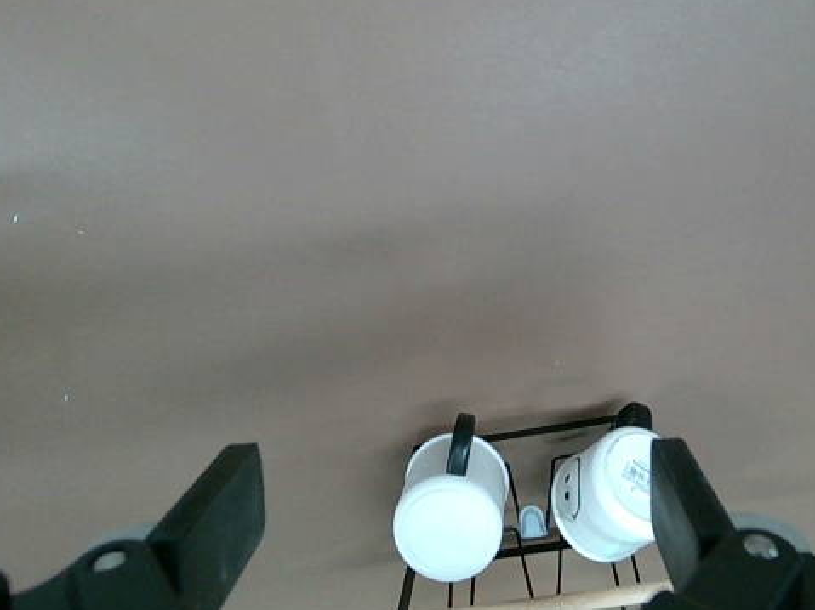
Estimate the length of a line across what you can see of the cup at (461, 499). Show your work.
Real size: about 8.1 cm
Edge pixels: (406, 484), (503, 511)
Size in pixels = sqrt((503 - 406)^2 + (511 - 484)^2) = 101 px
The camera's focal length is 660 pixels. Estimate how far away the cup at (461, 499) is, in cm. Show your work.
Depth = focal length * real size / size in pixels = 660 * 8.1 / 101 = 52.9 cm
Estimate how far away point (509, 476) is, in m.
0.662
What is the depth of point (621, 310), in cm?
64.2
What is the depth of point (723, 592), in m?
0.093
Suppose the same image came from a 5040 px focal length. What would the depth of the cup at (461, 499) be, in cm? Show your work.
Depth = focal length * real size / size in pixels = 5040 * 8.1 / 101 = 404.2 cm
